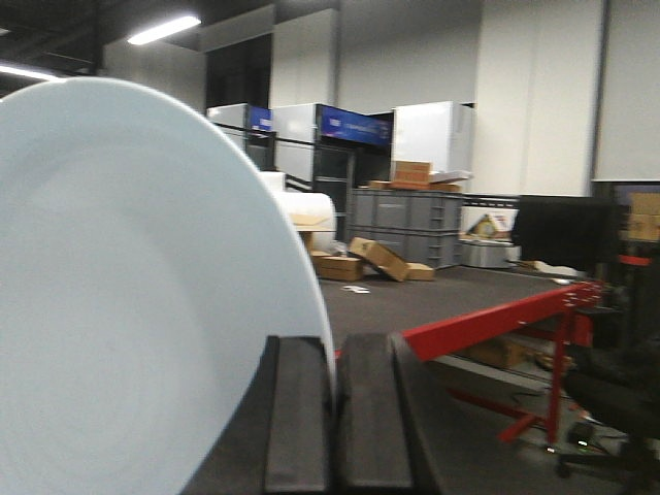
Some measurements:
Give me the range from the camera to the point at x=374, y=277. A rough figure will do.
212 cm.
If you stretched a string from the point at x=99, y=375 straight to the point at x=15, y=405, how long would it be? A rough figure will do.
3 cm.
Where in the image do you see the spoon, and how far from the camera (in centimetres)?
No spoon in view, so I can't say.
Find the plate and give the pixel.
x=123, y=309
